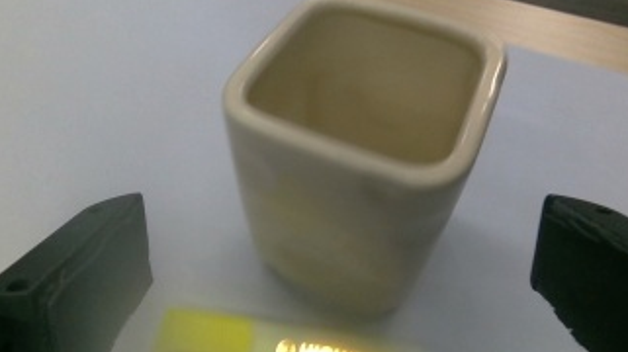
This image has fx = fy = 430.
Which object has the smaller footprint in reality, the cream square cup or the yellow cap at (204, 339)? yellow cap
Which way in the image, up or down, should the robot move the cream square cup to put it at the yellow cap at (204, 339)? down
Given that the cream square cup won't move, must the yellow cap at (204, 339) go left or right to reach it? right
